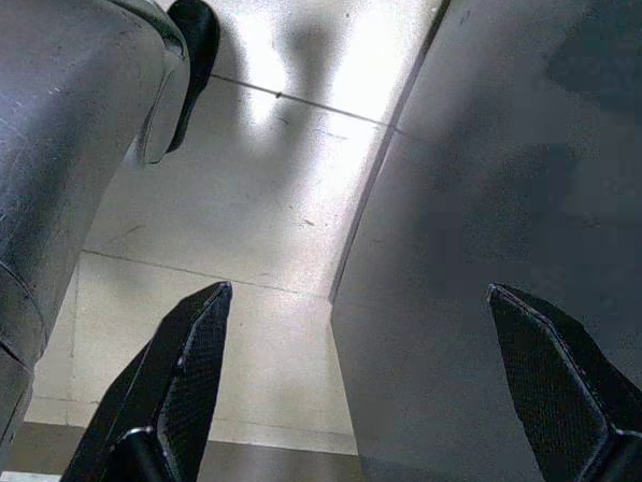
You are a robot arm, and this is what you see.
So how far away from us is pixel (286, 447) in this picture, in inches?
Approximately 32.1 inches.

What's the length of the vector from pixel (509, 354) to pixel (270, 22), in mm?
Approximately 550 millimetres.

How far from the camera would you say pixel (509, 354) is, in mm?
Approximately 105 millimetres.

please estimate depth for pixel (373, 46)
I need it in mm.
Approximately 575 millimetres.

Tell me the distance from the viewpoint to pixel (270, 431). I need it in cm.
Approximately 79.5 centimetres.

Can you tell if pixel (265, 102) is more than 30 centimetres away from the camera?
Yes.

